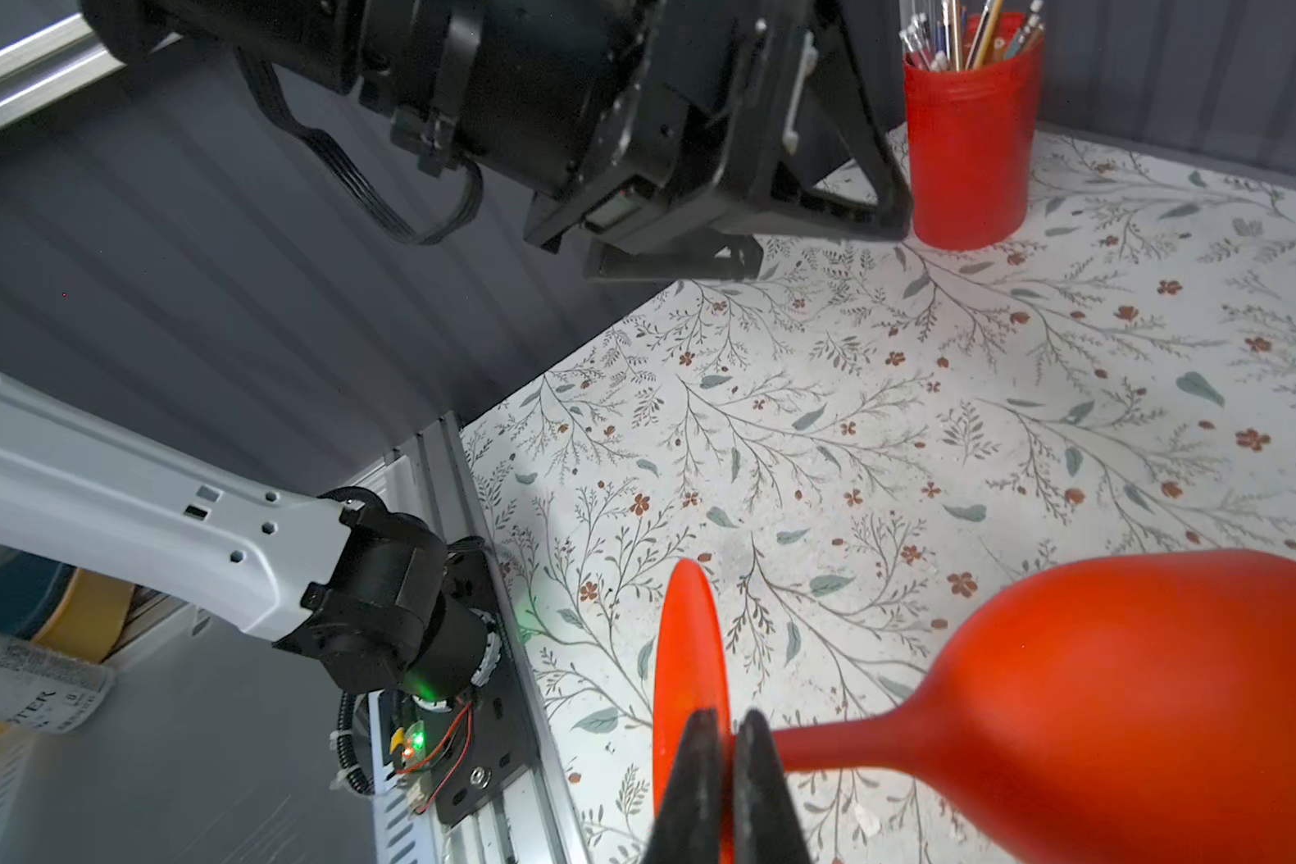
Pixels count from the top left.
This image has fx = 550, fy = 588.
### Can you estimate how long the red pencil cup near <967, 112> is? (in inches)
The object referred to as the red pencil cup near <967, 112> is roughly 5.7 inches long.

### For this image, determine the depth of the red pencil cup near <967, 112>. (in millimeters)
Measured from the camera, the red pencil cup near <967, 112> is 444 millimeters away.

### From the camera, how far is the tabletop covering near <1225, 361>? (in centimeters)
Seen from the camera, the tabletop covering near <1225, 361> lies at a depth of 38.3 centimeters.

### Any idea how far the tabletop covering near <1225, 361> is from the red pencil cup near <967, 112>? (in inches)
In the real scene, the tabletop covering near <1225, 361> and the red pencil cup near <967, 112> are separated by 10.0 inches, point to point.

